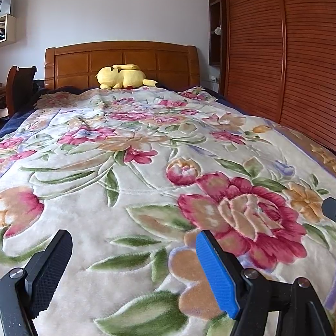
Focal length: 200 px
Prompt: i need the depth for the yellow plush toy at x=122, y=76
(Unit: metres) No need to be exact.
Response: 1.42 m

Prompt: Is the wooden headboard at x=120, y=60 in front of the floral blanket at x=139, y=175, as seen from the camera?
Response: no

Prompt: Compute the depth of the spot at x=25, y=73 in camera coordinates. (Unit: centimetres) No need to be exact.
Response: 97 cm

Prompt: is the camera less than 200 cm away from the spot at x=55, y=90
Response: yes

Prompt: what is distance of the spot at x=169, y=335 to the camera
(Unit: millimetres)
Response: 154 mm

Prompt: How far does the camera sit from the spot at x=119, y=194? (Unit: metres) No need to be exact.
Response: 0.36 m

